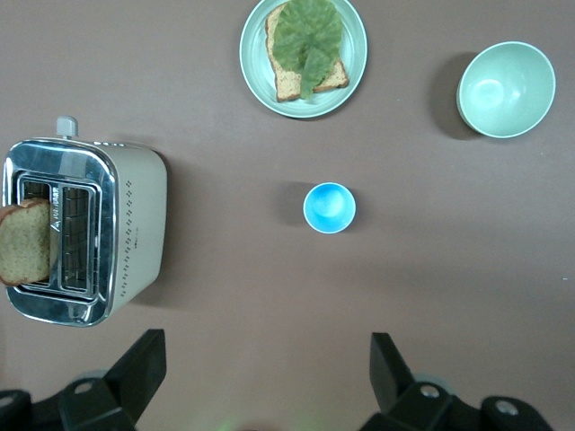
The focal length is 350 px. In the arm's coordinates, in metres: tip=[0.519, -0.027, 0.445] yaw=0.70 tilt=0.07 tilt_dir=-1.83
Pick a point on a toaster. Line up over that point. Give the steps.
Toaster: at (104, 189)
Going straight down, the gripper lands at: (300, 221)
Gap right in the picture ≈ -0.239 m
Gap up in the picture ≈ 0.068 m
Picture right, in the arm's axes = (cos(yaw), sin(yaw)) = (cos(0.70), sin(0.70)) = (0.765, 0.644)
Picture up, in the arm's axes = (-sin(yaw), cos(yaw)) = (-0.644, 0.765)
Move = gap right × picture right + gap up × picture up = -0.239 × (0.765, 0.644) + 0.068 × (-0.644, 0.765) = (-0.227, -0.102) m
New position = tip + move = (0.519, -0.027) + (-0.227, -0.102) = (0.292, -0.129) m
Distance to move = √((-0.227)² + (-0.102)²) = 0.249 m
Already lined up (within 0.02 m)? 0.249 ≥ 0.02, so no
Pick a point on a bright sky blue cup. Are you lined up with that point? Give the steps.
Bright sky blue cup: at (328, 204)
Going straight down, the gripper lands at: (300, 221)
Gap right in the picture ≈ 0.049 m
Gap up in the picture ≈ 0.030 m
Picture right, in the arm's axes = (cos(yaw), sin(yaw)) = (cos(0.70), sin(0.70)) = (0.765, 0.644)
Picture up, in the arm's axes = (-sin(yaw), cos(yaw)) = (-0.644, 0.765)
Move = gap right × picture right + gap up × picture up = 0.049 × (0.765, 0.644) + 0.030 × (-0.644, 0.765) = (0.018, 0.055) m
New position = tip + move = (0.519, -0.027) + (0.018, 0.055) = (0.537, 0.028) m
Distance to move = √(0.018² + 0.055²) = 0.058 m
Lined up (within 0.02 m)? 0.058 ≥ 0.02, so no
